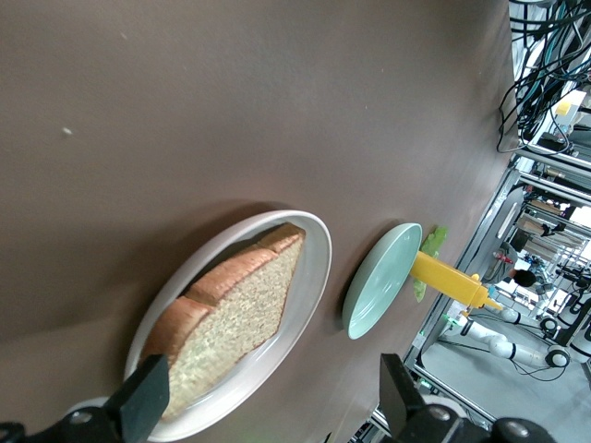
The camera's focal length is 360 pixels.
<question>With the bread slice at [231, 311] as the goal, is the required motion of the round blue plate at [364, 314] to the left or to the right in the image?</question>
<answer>left</answer>
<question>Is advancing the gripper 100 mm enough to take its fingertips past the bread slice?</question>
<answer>yes</answer>
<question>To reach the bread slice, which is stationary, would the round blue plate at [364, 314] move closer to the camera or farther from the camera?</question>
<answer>closer</answer>
